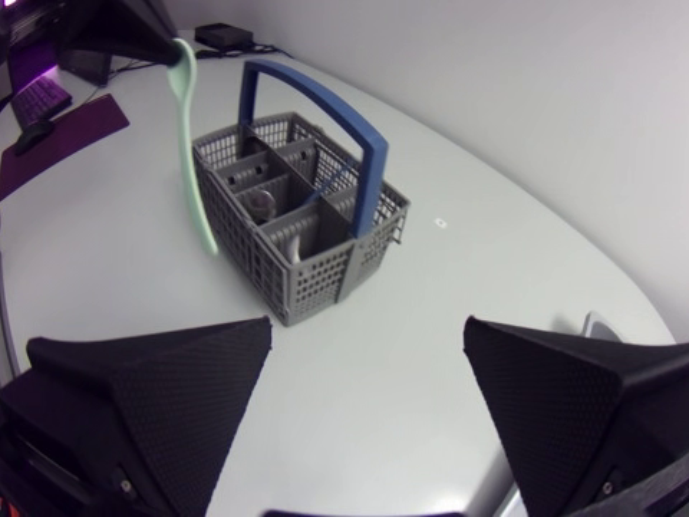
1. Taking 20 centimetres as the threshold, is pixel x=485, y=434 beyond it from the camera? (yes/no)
yes
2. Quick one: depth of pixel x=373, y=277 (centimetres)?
41 centimetres
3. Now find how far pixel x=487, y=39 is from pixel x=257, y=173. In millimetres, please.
526 millimetres
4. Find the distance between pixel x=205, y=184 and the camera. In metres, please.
0.34 metres
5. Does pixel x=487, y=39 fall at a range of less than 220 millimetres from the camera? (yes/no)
no
